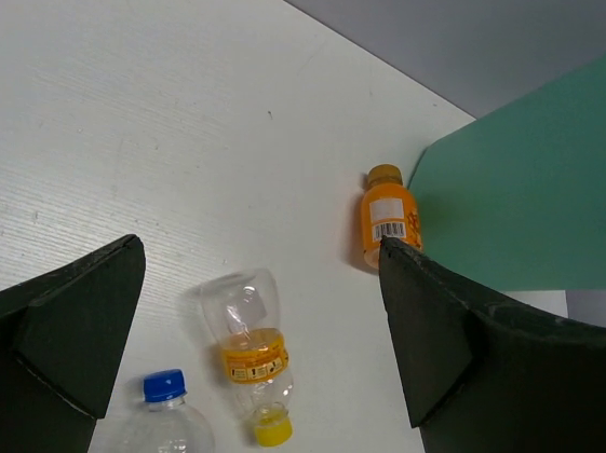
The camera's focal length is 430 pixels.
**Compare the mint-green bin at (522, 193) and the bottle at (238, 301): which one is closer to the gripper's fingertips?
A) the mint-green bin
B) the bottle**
B

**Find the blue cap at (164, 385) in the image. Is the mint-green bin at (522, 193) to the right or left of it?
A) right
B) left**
A

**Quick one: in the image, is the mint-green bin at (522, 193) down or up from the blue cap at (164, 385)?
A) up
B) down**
A

